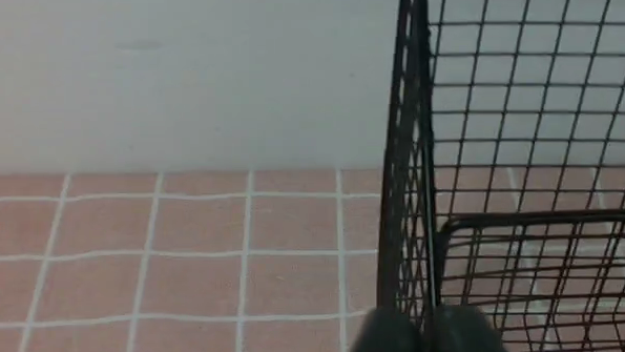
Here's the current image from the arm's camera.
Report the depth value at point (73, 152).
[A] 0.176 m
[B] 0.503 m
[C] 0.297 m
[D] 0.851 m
[B]
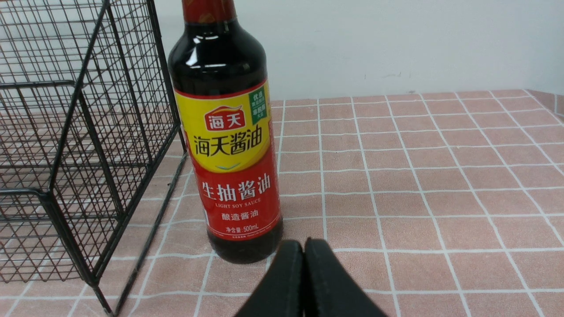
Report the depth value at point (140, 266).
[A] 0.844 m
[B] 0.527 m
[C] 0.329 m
[C]
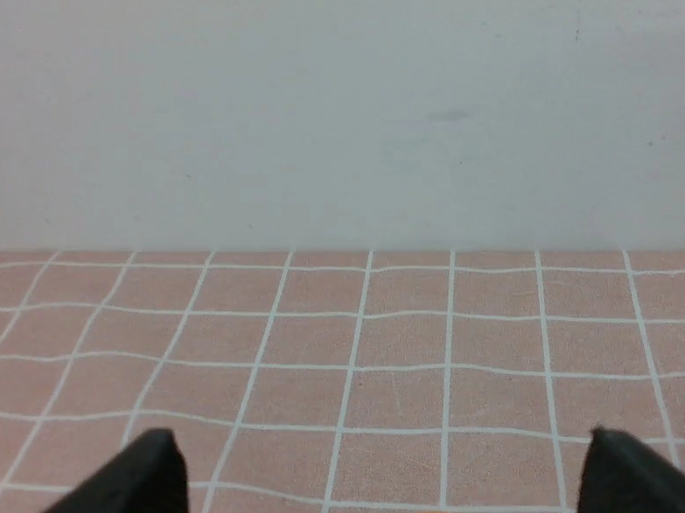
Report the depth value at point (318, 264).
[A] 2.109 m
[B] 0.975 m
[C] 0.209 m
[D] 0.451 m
[D]
